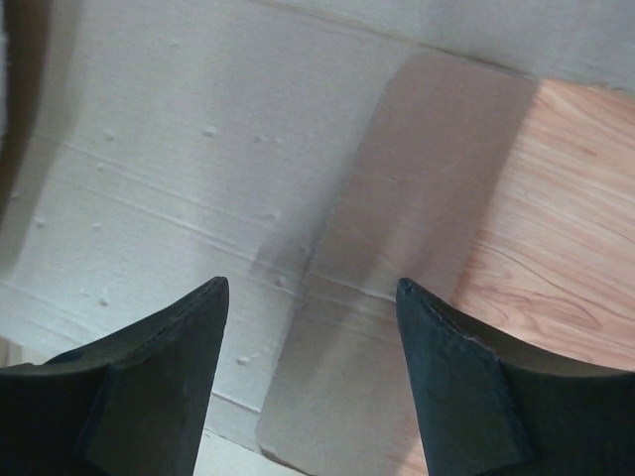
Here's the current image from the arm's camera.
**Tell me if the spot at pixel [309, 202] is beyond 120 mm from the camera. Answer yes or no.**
Yes

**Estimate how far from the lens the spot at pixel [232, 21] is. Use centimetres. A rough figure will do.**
About 16 cm

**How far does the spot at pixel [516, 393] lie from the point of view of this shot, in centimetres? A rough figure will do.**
About 6 cm

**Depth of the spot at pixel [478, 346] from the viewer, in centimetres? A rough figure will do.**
About 8 cm

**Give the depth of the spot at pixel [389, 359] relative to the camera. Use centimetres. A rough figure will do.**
About 19 cm

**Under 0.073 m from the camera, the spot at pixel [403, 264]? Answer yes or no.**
No

